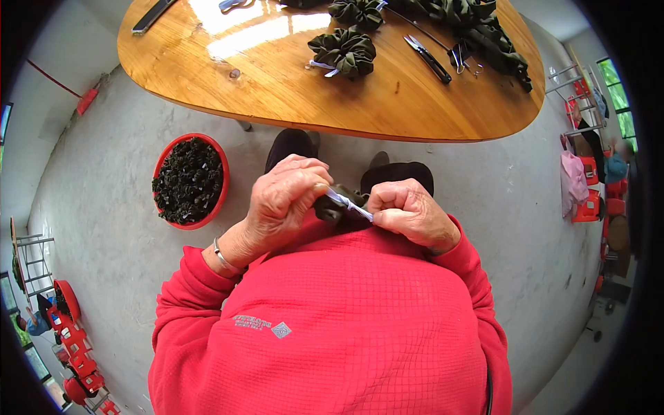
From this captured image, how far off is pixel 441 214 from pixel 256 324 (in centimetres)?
20.8

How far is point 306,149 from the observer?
622 millimetres

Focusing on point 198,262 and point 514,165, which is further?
point 514,165

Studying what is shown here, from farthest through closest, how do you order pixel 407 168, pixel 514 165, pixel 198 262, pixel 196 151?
pixel 514 165
pixel 196 151
pixel 407 168
pixel 198 262

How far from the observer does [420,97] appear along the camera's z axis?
0.239m

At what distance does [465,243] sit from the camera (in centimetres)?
21.4

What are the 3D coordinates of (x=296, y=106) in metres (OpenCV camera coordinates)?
(-0.026, -0.121, 0.238)

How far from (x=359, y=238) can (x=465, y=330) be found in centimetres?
15.9

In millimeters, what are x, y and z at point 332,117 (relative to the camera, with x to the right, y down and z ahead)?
(17, -106, 240)

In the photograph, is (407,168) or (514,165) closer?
(407,168)

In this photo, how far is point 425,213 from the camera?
0.197m

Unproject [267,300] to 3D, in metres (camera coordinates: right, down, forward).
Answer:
(-0.043, 0.082, 0.168)

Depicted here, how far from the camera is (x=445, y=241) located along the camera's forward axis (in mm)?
208

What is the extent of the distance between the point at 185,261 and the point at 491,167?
144.5 cm

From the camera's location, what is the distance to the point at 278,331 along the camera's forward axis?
14.7 centimetres

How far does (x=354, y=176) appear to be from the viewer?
0.978 meters

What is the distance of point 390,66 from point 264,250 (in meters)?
0.293

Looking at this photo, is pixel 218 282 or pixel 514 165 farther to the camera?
pixel 514 165

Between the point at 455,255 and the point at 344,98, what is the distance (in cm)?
23.4

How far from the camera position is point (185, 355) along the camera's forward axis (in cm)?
12.0

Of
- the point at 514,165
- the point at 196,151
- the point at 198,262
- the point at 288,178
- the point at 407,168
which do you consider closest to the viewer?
the point at 288,178

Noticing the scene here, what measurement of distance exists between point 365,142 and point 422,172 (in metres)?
0.453

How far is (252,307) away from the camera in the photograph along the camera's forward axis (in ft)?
0.553
